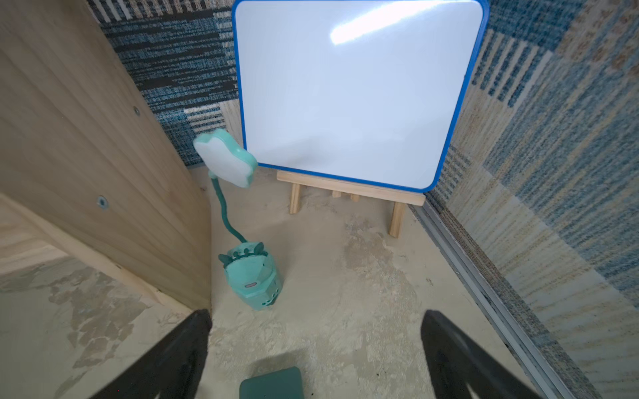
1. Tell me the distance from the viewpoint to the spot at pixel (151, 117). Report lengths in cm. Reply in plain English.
28.7 cm from the camera.
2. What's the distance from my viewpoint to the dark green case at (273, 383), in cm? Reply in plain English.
25.4 cm or so.
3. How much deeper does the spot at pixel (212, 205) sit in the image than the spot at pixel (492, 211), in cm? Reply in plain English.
10.1 cm.
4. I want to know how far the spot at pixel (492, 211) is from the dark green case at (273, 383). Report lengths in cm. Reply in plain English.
The distance is about 37.0 cm.
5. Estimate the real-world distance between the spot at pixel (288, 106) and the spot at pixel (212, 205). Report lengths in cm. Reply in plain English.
24.1 cm
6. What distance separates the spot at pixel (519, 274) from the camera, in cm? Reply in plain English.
Close to 31.5 cm.
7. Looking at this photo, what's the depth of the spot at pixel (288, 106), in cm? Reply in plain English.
Maybe 32.5 cm.
